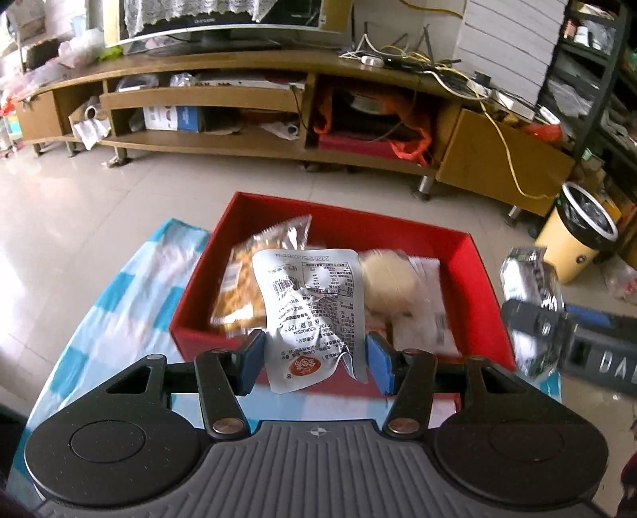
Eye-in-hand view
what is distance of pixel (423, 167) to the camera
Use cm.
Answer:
80.6 centimetres
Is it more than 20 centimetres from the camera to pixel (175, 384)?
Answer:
no
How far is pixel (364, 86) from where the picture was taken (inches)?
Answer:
28.2 inches
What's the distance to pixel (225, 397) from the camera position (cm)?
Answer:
7.3 centimetres
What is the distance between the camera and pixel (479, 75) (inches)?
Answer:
28.1 inches
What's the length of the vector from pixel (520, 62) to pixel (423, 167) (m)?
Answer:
0.652 metres
